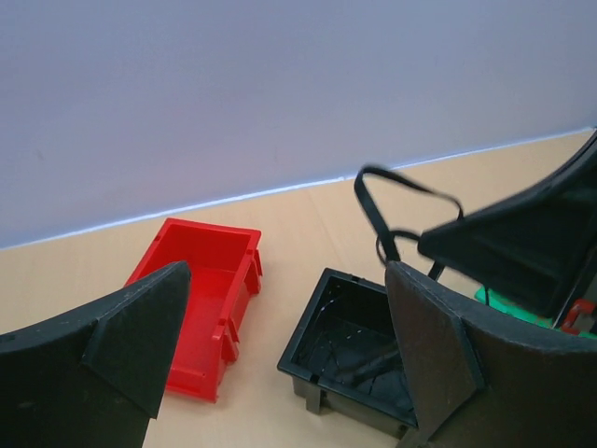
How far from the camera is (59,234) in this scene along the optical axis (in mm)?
537

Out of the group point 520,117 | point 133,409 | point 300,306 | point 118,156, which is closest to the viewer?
point 133,409

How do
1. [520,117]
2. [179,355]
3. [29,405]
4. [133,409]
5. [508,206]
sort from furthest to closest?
[520,117], [179,355], [508,206], [133,409], [29,405]

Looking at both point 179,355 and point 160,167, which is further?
point 160,167

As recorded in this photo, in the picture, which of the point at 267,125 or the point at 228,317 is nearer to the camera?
the point at 228,317

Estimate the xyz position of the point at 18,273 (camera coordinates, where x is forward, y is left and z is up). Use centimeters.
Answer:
(48.5, 38.0, -5.9)

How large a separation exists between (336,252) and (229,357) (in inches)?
7.80

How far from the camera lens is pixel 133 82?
0.423m

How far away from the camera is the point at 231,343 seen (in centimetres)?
36.5

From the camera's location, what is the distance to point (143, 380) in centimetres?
10.7

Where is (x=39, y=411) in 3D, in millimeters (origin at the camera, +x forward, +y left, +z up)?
(66, 48, -33)

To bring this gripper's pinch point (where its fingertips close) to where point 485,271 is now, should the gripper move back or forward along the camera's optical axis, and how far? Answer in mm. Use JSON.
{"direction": "forward", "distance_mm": 66}

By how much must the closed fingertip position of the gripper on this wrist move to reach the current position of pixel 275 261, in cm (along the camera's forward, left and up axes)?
(34.1, 2.8, -2.7)

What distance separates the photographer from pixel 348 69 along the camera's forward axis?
1.603 ft

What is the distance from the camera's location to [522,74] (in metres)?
0.575

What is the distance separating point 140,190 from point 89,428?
49.5cm

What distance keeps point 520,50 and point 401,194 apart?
0.904ft

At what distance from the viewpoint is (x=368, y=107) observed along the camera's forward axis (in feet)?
1.773

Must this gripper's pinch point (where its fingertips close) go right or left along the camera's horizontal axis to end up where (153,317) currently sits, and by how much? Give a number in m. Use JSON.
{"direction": "left", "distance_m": 0.041}

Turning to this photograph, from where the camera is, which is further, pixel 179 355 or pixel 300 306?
pixel 300 306

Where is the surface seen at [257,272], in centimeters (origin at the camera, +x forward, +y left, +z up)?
(43.8, 5.2, -5.1)

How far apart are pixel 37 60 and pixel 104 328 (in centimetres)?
42.5

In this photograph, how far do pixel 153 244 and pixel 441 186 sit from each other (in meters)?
0.443

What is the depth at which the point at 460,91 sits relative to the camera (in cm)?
56.4

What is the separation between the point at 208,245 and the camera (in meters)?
0.446

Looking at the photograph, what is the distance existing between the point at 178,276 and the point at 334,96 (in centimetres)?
43.5

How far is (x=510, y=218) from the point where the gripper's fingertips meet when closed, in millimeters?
131
